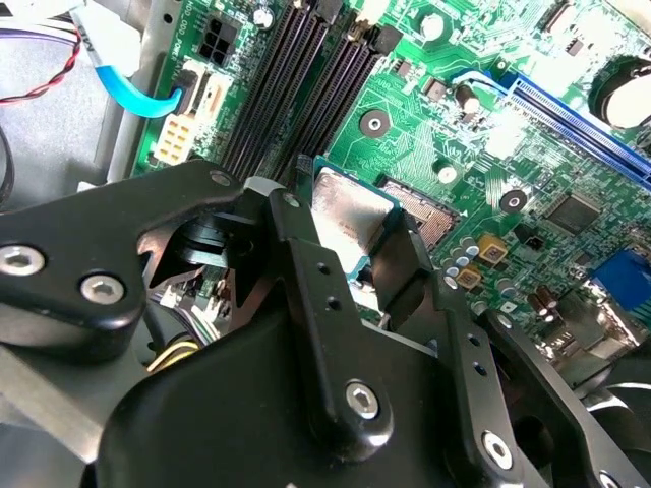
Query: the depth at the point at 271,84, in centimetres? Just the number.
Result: 14.7
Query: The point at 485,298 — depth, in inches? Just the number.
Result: 8.6
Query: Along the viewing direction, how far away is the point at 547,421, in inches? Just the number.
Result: 3.8
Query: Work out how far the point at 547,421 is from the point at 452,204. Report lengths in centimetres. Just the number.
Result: 10.6
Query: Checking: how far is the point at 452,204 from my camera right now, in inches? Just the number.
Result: 7.2
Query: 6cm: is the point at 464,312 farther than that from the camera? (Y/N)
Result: Y
